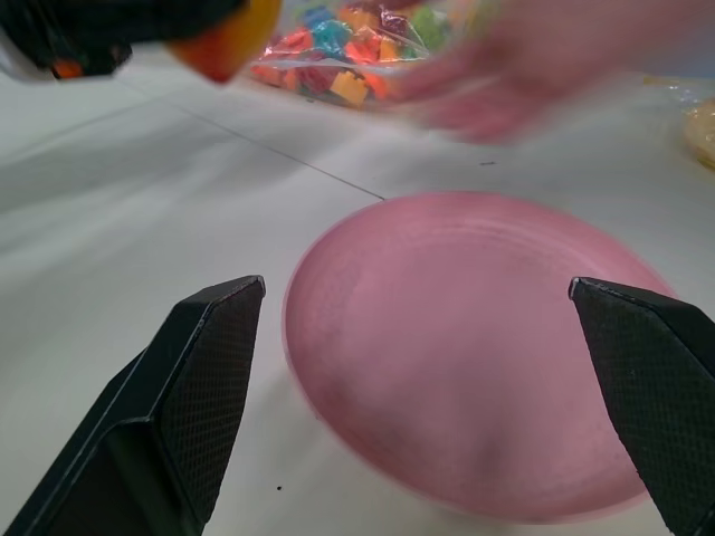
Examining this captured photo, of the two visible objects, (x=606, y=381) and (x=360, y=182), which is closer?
(x=606, y=381)

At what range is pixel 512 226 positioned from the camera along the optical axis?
28.4 centimetres

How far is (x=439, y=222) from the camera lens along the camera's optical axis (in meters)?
0.28

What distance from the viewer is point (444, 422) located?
0.611 ft

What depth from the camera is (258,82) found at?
1.655 ft

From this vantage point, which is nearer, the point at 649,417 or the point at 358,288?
the point at 649,417

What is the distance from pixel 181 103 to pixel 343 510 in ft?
1.48

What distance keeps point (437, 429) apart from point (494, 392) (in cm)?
3.5

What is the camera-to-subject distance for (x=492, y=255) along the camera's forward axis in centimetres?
27.3

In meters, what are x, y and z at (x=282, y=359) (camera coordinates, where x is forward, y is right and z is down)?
(0.226, -0.036, 0.047)

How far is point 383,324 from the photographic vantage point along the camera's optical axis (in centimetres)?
22.9

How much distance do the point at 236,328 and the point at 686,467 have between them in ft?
0.26

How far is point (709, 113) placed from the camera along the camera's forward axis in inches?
13.82

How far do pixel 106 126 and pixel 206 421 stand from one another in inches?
18.10

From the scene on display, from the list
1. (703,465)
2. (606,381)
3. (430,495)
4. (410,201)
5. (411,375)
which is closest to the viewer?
(703,465)

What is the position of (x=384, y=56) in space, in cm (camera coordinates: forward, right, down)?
(47.4, 3.6, -22.9)

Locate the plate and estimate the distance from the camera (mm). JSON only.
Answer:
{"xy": [469, 347], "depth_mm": 220}

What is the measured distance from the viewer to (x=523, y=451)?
17.7 centimetres
